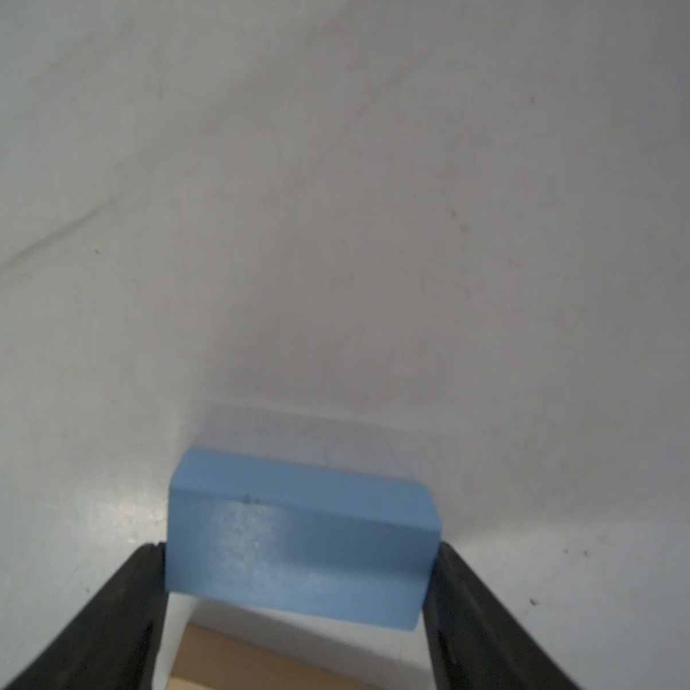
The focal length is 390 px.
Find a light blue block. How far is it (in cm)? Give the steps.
Pixel: (290, 537)
Edge pixels: (168, 519), (434, 559)
Size in pixels = √((434 − 168)² + (559 − 519)²) = 269 px
Physical size ≈ 5.9 cm
Depth = focal length × physical size / size in pixels = 390 × 5.9 / 269 = 8.6 cm
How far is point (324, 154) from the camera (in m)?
0.080
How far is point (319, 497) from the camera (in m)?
0.086
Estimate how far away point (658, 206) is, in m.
0.079
